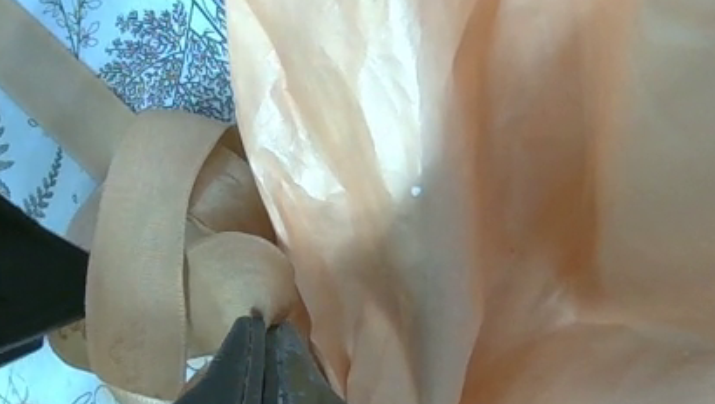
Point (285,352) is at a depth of 12.0 centimetres.
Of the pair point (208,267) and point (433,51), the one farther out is point (208,267).
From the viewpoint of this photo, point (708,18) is 17.2 centimetres away.
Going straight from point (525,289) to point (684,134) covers 4.7 centimetres.
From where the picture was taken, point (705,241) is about 17.2 centimetres away.
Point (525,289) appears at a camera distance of 18.0 centimetres.
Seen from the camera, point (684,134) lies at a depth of 17.2 centimetres.
